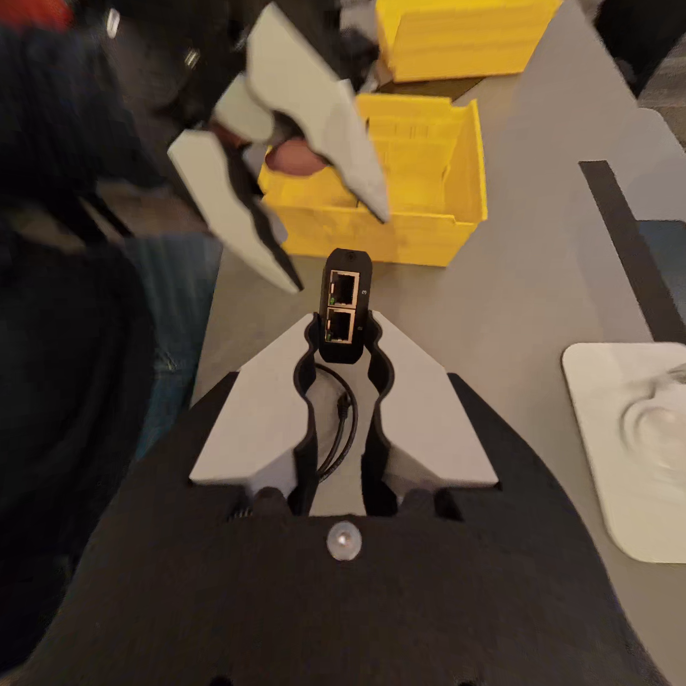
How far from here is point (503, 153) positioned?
1.638 feet

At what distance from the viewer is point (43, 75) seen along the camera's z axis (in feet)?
0.849

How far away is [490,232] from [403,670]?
0.498 m

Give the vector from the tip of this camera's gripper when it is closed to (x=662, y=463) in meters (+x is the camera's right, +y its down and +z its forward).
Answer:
(0.336, 0.142, 0.151)

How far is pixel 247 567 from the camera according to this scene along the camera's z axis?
0.046 meters

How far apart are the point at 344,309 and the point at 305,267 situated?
302 millimetres

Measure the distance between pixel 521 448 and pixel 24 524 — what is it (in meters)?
0.411

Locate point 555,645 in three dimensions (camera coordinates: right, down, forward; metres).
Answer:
(0.029, 0.041, 0.039)

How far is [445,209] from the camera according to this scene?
0.447 metres

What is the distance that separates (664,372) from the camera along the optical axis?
0.345m

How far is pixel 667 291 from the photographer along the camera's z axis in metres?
0.391

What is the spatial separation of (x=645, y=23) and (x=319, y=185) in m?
1.048

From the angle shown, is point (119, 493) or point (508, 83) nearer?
point (119, 493)

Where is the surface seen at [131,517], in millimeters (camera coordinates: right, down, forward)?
(-41, 34, 56)

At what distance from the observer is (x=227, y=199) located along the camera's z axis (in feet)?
0.466

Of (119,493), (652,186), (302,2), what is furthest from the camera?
(652,186)

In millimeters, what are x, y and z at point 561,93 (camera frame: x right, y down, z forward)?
(425, -485, 560)

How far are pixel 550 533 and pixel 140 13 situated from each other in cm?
23.1

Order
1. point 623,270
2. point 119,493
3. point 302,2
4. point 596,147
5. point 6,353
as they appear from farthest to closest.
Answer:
point 596,147
point 623,270
point 6,353
point 302,2
point 119,493

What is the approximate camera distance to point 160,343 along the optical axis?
0.377m

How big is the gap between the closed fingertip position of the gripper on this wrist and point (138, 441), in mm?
330

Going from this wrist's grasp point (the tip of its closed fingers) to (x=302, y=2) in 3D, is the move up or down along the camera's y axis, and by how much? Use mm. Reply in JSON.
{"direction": "up", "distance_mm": 117}

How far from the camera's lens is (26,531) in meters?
0.269

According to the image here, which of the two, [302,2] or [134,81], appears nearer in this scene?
[302,2]

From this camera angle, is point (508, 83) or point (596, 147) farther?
point (508, 83)

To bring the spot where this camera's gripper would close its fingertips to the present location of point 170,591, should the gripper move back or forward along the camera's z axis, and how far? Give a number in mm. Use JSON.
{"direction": "back", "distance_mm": 109}

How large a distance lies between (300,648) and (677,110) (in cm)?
274.9
